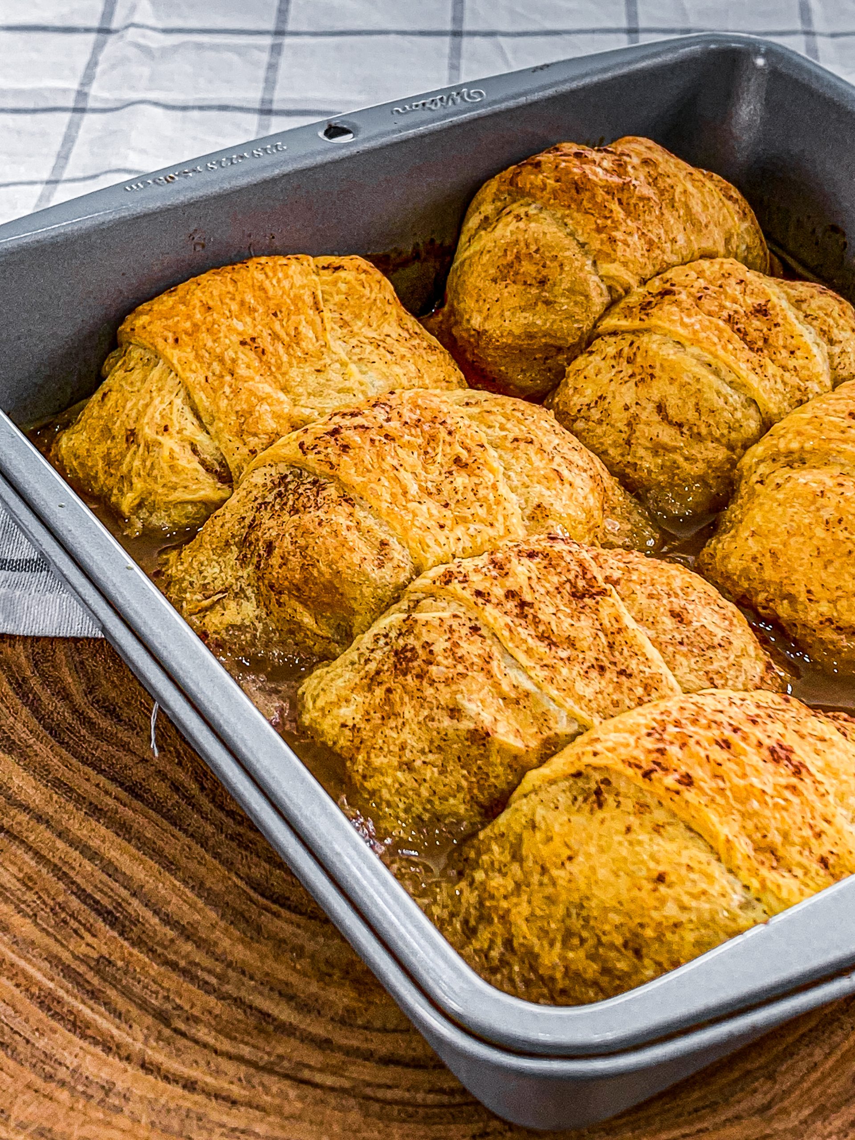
Operator: Compare the spot at (x=212, y=178) with the golden brown pastry seen at (x=385, y=516): which one is closer to the camera?
Robot: The golden brown pastry seen at (x=385, y=516).
Operator: What's the z-distance of the spot at (x=319, y=653) from the camera?
Robot: 38.3 centimeters.
Operator: Please give distance of the spot at (x=319, y=653) from the golden brown pastry seen at (x=385, y=516).
Robot: 3.4 centimeters.
Operator: Estimate the distance from the camera to the spot at (x=680, y=366).
Robot: 41.9 centimeters.
Operator: What distance is the spot at (x=81, y=820) from the camera at?
Robot: 38.2 centimeters.
